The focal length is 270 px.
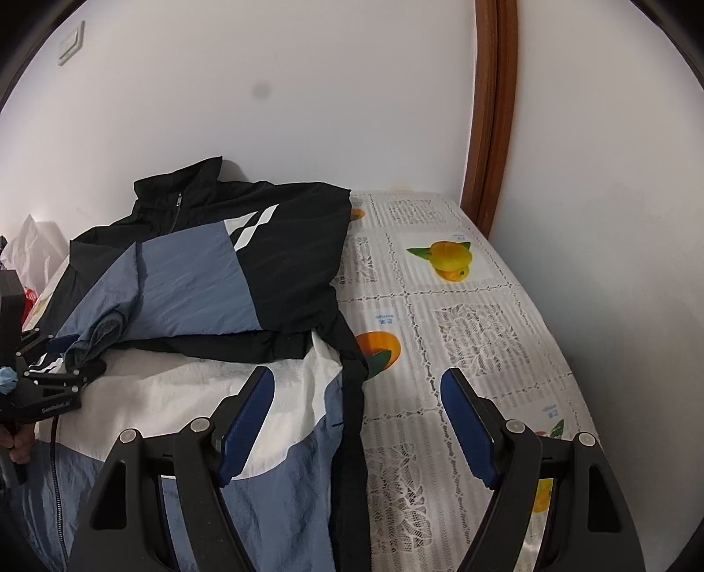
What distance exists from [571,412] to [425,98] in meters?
0.453

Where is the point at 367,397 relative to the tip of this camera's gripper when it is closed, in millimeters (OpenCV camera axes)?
(7, 34, 56)

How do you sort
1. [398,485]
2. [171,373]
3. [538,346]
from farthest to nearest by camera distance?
[538,346] → [171,373] → [398,485]

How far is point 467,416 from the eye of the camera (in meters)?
0.077

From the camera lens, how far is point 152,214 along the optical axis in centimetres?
37.6

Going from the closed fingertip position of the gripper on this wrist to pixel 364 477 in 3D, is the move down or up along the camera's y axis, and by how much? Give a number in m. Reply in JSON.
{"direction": "down", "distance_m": 0.063}

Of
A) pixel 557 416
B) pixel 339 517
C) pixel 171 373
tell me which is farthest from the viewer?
pixel 171 373

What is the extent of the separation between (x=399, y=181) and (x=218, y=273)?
33.6 cm

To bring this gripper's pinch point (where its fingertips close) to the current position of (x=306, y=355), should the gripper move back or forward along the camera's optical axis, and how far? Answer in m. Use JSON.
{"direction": "forward", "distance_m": 0.071}

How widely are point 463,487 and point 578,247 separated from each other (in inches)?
11.37

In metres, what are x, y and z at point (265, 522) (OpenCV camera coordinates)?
(-0.056, 0.138, 0.118)

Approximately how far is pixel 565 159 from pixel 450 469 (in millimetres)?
354

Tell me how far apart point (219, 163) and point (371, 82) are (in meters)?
0.274

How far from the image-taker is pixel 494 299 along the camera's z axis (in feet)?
0.827

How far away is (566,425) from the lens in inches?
5.96

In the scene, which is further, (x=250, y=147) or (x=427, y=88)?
(x=250, y=147)

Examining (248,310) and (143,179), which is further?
(143,179)

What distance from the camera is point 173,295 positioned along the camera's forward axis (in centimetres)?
23.6

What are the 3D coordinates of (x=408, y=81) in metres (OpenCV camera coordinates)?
(0.080, -0.336, 0.313)

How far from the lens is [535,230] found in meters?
0.317

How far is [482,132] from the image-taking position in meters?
0.339

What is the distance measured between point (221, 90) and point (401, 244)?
14.70 inches

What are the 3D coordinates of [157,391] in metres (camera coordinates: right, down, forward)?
(-0.158, 0.074, 0.164)

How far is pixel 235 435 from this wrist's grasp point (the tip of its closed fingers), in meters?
0.073

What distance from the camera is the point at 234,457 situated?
0.202 ft

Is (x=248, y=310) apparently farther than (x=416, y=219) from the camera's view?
No

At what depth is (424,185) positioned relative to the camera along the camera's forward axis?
0.445 metres
